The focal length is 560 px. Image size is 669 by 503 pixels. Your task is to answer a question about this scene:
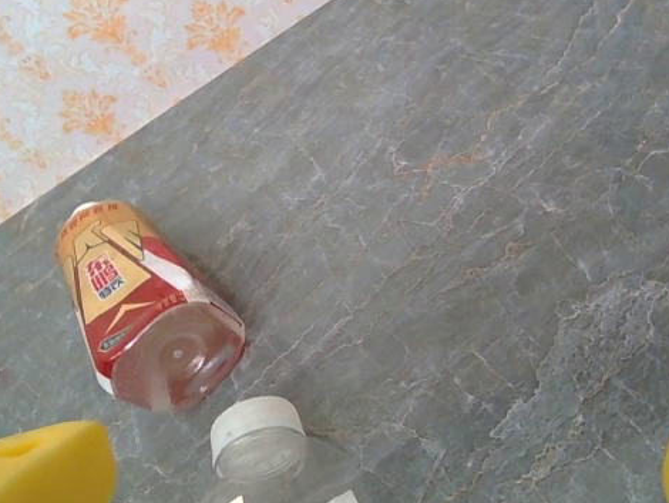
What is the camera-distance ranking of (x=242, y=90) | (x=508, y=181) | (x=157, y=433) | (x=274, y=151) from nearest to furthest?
(x=508, y=181) < (x=157, y=433) < (x=274, y=151) < (x=242, y=90)

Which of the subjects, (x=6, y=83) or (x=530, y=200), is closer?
(x=530, y=200)

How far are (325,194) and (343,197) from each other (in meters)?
0.016

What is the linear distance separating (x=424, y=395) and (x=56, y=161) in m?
0.461

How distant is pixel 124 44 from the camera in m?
0.498

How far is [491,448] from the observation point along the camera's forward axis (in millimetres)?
224

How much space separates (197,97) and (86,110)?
10.2 cm

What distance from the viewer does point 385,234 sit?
0.317 meters

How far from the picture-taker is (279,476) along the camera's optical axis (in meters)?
0.254

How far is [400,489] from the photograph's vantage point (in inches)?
9.24

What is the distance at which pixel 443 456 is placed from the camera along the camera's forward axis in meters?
0.233

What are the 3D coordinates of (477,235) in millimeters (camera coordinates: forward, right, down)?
(284, 74, -8)

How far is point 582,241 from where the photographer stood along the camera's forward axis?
25.2 cm

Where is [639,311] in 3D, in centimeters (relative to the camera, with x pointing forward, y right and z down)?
(22.2, 12.8, 2.5)

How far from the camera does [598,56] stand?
30.9 cm

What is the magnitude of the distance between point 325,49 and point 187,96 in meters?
0.154

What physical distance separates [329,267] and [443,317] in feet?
0.270

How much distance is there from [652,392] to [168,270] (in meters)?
0.238

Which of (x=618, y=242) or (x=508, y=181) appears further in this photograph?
(x=508, y=181)

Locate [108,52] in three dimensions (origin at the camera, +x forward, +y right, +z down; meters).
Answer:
(0.500, -0.196, -0.174)

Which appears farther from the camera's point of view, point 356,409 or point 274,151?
point 274,151

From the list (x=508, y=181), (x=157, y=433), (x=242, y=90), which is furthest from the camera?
(x=242, y=90)

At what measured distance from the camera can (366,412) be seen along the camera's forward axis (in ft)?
0.861
